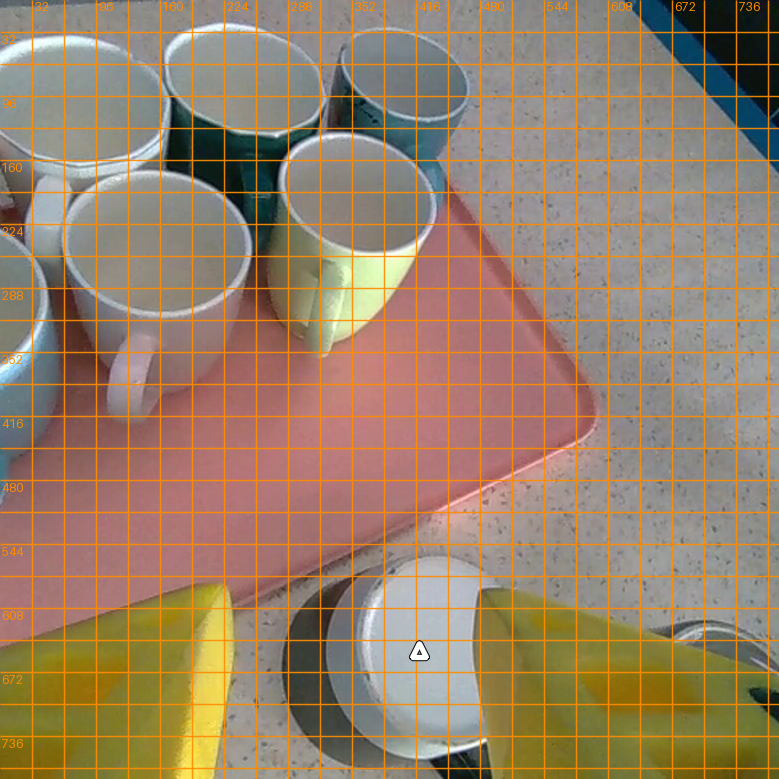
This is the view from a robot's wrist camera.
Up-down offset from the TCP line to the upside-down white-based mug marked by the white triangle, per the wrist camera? Down 114 millimeters.
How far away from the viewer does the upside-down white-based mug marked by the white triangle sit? 226 millimeters.
